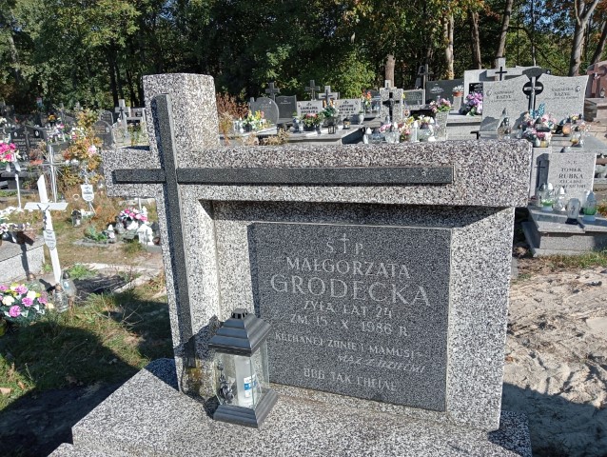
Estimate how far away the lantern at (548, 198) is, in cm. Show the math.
Opposite edges: (549, 182), (545, 211)
Physical span ≈ 24.0 cm
Span in the image = sqrt((549 - 545)^2 + (211 - 182)^2) = 29 px
Focal length ≈ 490 px
Distance from the camera = focal length * physical span / span in the image = 490 * 24.0 / 29 = 405.5 cm
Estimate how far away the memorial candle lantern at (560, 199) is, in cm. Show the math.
Opposite edges: (562, 186), (558, 211)
Physical span ≈ 23.3 cm
Span in the image = sqrt((562 - 558)^2 + (211 - 186)^2) = 25 px
Distance from the camera = focal length * physical span / span in the image = 490 * 23.3 / 25 = 456.7 cm
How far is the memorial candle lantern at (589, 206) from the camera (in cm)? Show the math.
Opposite edges: (590, 191), (590, 221)
Physical span ≈ 23.3 cm
Span in the image = 221 - 191 = 30 px
Distance from the camera = focal length * physical span / span in the image = 490 * 23.3 / 30 = 380.6 cm
